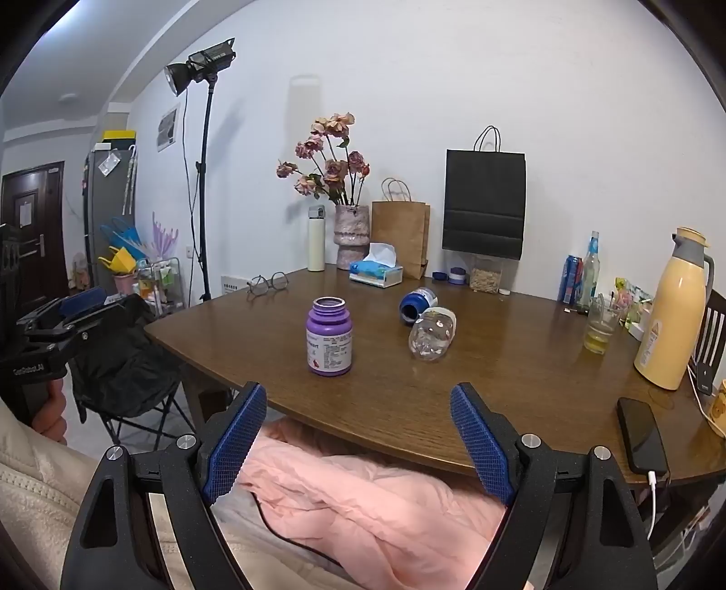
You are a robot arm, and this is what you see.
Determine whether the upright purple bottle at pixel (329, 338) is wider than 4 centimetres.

Yes.

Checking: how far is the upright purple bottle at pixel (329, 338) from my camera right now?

I'd estimate 0.35 metres.

